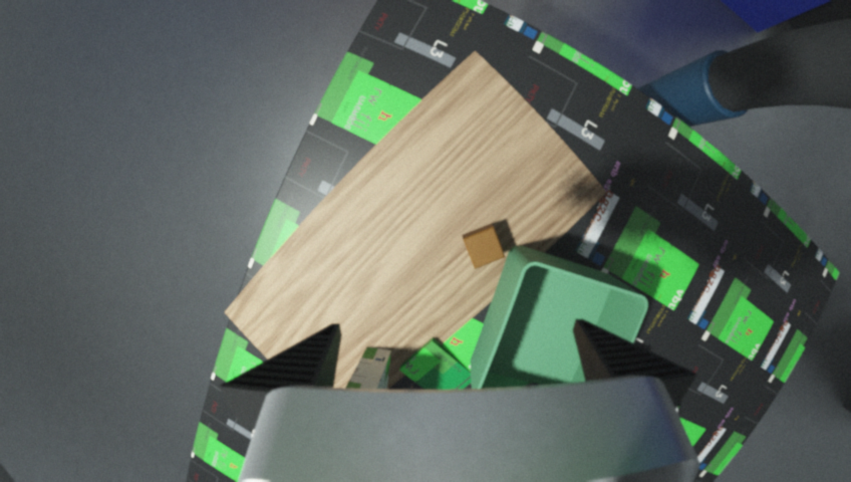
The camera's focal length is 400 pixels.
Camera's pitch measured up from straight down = 9 deg
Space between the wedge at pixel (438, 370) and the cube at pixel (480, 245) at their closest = 10 cm
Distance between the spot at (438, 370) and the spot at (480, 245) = 17 cm
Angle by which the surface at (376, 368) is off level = 90 deg
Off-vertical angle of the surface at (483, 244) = 90 deg
